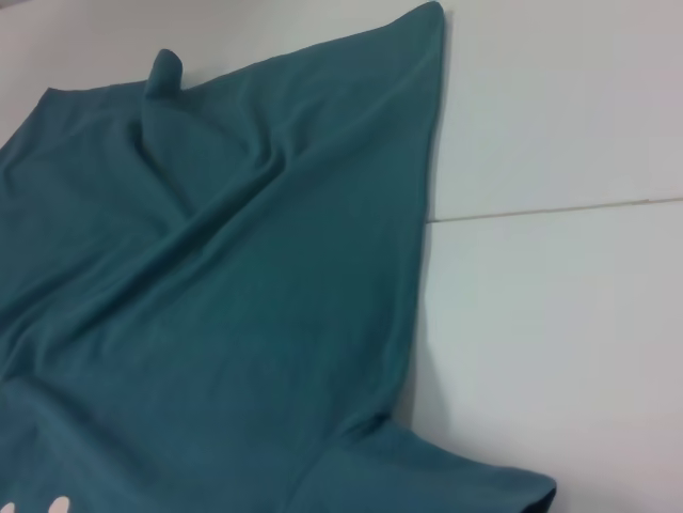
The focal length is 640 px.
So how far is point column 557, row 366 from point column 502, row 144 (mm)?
175 mm or so.

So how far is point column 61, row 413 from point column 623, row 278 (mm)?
324 mm or so.

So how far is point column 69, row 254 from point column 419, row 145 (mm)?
281 mm or so.

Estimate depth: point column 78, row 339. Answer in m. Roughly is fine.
Depth: 0.43 m.

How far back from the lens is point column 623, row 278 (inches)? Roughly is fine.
Roughly 13 in from the viewpoint.

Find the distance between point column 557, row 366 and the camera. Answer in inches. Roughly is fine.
Close to 12 in.

